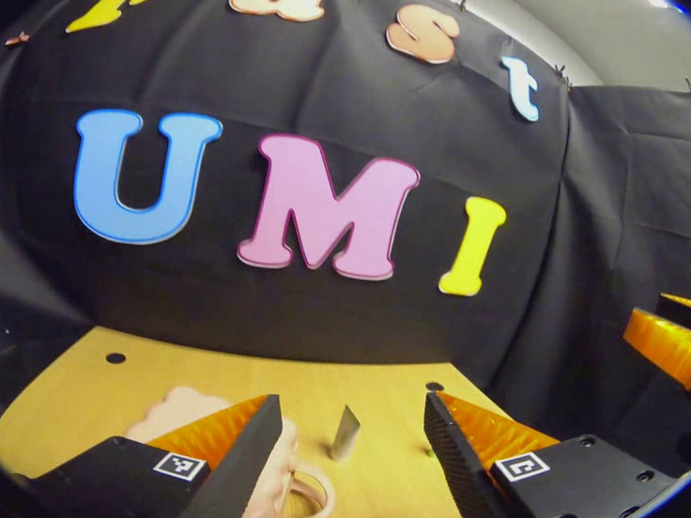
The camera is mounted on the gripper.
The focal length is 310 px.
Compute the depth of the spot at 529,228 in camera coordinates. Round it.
Around 78 centimeters.

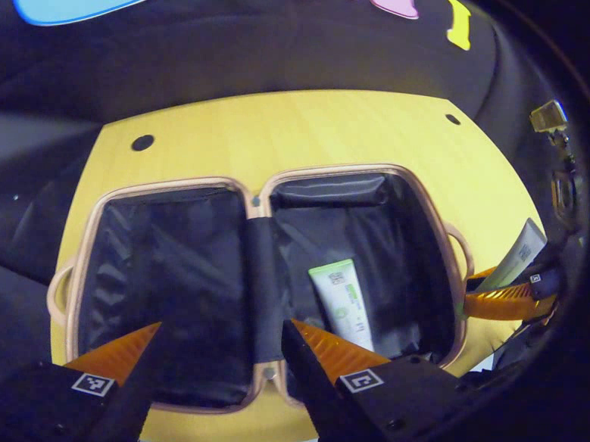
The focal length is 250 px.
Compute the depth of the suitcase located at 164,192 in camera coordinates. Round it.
Around 29 centimeters.

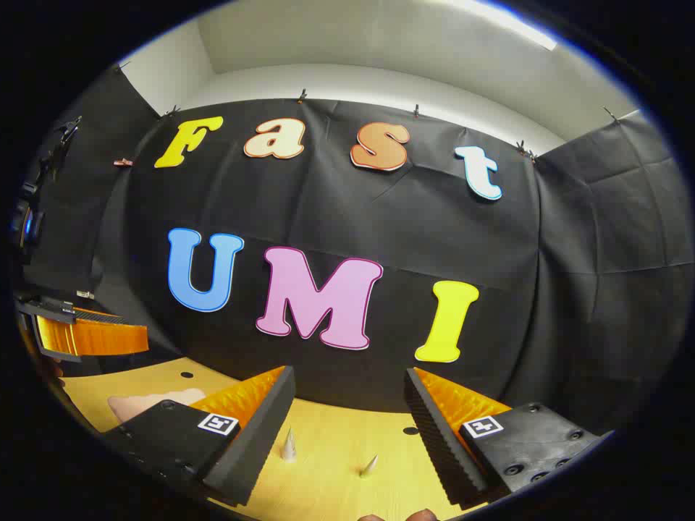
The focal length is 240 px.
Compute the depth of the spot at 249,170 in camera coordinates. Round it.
Around 71 centimeters.

